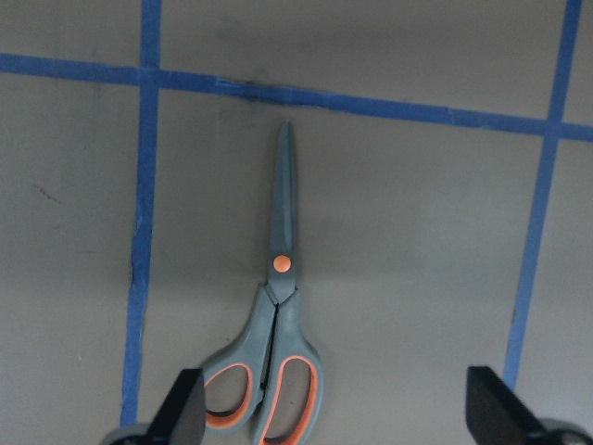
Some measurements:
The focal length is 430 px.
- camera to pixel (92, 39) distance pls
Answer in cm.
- 23 cm.
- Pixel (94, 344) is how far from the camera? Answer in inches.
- 10 in.
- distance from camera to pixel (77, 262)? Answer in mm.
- 245 mm.
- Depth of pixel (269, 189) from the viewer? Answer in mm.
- 248 mm.
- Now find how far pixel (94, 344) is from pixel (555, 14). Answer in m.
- 0.33 m.
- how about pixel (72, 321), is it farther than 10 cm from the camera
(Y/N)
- Y.
